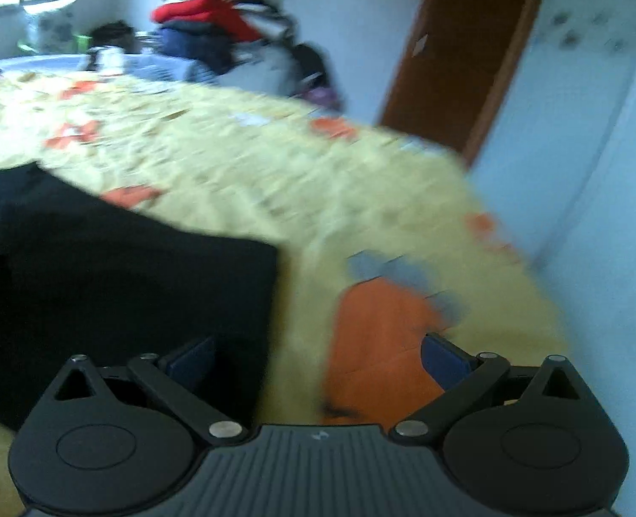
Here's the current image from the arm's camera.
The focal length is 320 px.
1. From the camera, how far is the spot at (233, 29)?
The camera is 144.7 centimetres from the spot at (233, 29).
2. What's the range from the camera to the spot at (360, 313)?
The depth is 20.9 centimetres.
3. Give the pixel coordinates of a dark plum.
I can't tell, because I don't see any dark plum.
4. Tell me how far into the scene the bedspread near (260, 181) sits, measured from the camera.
Estimated at 31.4 centimetres.
